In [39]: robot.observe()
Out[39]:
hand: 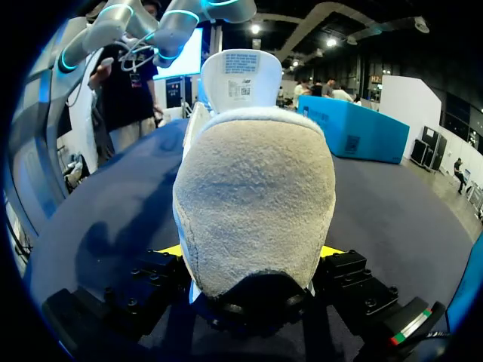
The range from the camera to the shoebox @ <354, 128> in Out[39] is 12.1 inches.
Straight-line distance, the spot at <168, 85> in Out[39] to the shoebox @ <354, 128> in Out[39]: 208.8 inches.
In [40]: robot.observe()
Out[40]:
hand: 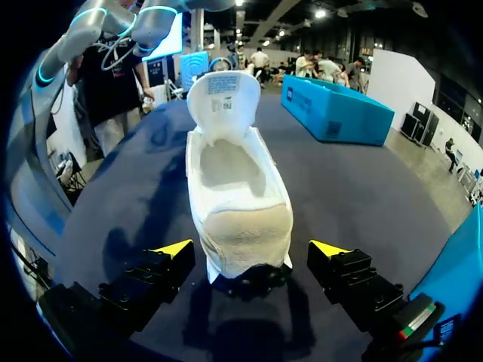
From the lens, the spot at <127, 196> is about 9.1 inches away.
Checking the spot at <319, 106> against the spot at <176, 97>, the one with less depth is the spot at <319, 106>.
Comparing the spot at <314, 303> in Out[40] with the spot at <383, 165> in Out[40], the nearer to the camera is the spot at <314, 303> in Out[40].
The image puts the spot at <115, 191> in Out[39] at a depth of 8.1 inches.
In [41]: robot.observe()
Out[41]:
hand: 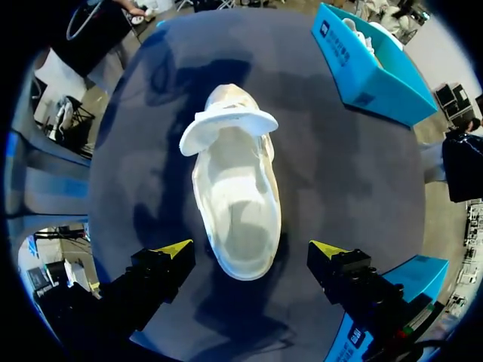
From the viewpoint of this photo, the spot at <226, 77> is 11.2 inches away.
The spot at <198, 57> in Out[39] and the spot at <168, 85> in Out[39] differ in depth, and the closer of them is the spot at <198, 57> in Out[39].
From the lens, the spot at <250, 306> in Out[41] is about 9.2 inches away.
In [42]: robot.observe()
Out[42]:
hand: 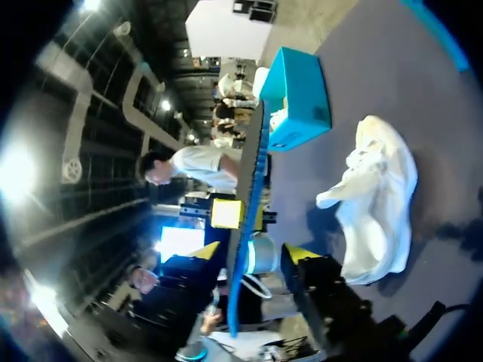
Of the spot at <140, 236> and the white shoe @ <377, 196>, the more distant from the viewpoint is the spot at <140, 236>.
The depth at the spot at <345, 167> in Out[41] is 10.5 inches.
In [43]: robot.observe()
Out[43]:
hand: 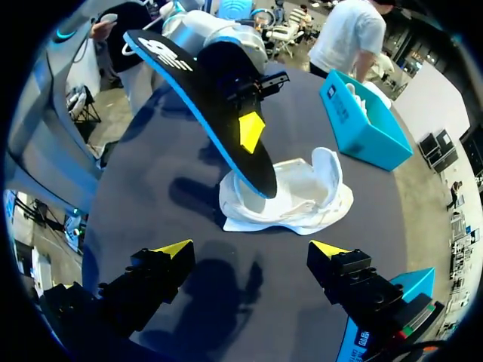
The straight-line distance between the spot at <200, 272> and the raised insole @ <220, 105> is 10.2 inches.
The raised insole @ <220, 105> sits 5.2 inches from the camera.
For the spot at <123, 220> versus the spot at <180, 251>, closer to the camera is the spot at <180, 251>.
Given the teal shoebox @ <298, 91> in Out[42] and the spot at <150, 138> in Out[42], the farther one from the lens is the spot at <150, 138> in Out[42].
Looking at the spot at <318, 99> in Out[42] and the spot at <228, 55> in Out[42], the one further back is the spot at <228, 55> in Out[42].
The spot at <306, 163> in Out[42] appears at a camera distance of 21.8 inches.
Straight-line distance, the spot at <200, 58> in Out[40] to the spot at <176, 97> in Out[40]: 53.5 inches.
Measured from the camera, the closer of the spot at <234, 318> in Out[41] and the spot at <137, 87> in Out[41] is the spot at <234, 318> in Out[41].
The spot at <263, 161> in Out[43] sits 7.6 inches from the camera.
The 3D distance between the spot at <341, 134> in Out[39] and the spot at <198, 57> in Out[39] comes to 73.2 inches.
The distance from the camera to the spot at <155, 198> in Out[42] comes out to 248.8 inches.
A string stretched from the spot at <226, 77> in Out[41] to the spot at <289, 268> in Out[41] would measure 15.8 inches.
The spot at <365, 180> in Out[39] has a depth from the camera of 10.2 inches.
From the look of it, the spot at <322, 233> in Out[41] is 9.9 inches from the camera.
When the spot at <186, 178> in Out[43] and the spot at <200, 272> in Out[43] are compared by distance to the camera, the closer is the spot at <200, 272> in Out[43].
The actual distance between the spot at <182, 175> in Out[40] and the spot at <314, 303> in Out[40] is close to 11.3 inches.
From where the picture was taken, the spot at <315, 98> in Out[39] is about 17.0 inches away.
